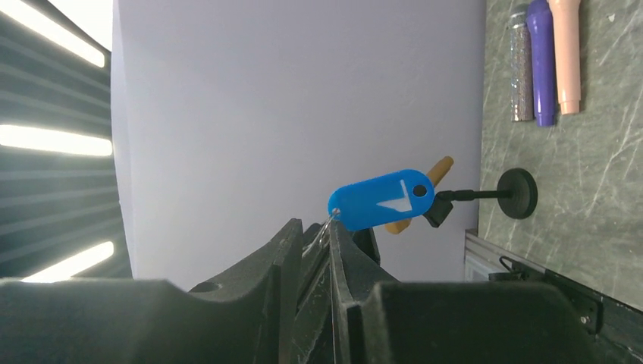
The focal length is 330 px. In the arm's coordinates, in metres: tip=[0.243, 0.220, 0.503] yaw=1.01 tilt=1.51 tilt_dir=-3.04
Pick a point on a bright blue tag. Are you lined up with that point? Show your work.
Bright blue tag: pixel (383, 199)
Going straight down, the gripper lands at: (403, 220)
Offset right in the picture ≈ -0.006 m
Offset up in the picture ≈ 0.009 m
Picture right, in the arm's axes = (cos(yaw), sin(yaw)) = (cos(1.01), sin(1.01)) = (0.532, 0.847)
Picture up, in the arm's axes = (-sin(yaw), cos(yaw)) = (-0.847, 0.532)
Move = offset right × picture right + offset up × picture up = -0.006 × (0.532, 0.847) + 0.009 × (-0.847, 0.532) = (-0.011, 0.000) m
Target = tip + move = (0.243, 0.220) + (-0.011, 0.000) = (0.232, 0.220) m
Distance to move = √((-0.011)² + 0.000²) = 0.011 m
Lined up (within 0.02 m)? 0.011 < 0.02, so yes
